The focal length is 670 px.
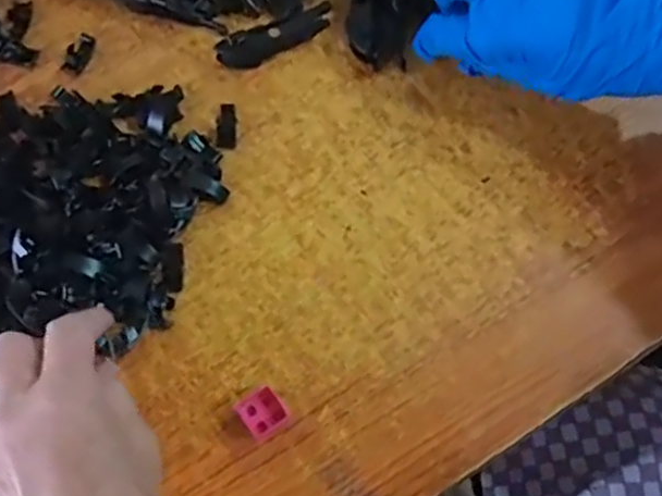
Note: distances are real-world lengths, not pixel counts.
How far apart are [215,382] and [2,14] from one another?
0.877 feet

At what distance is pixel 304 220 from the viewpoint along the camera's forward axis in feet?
1.271

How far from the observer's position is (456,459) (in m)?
0.346

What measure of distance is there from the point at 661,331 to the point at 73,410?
0.299 metres

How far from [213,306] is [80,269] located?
0.075m

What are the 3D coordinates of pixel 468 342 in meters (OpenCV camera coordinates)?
(0.074, 0.051, 0.366)

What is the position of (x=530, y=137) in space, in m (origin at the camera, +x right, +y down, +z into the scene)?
(0.118, -0.065, 0.404)

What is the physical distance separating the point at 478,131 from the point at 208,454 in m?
0.241

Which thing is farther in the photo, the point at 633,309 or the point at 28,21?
the point at 28,21

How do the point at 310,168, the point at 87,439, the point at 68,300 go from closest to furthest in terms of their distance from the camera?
the point at 87,439, the point at 68,300, the point at 310,168

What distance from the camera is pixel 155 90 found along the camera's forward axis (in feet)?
1.323

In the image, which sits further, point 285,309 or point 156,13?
point 156,13

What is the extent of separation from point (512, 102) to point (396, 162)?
0.262ft

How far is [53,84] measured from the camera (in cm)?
40.7

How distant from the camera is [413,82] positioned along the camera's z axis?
0.417 metres

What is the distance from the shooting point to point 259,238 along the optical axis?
0.383 meters

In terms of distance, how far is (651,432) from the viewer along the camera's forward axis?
1.410 ft

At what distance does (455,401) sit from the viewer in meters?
0.356

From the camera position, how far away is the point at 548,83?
360mm

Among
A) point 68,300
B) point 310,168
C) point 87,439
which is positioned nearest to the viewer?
point 87,439

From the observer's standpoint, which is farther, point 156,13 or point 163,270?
point 156,13

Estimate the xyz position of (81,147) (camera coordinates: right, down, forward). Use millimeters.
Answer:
(-145, -58, 388)

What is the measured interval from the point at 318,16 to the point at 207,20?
6.9 cm
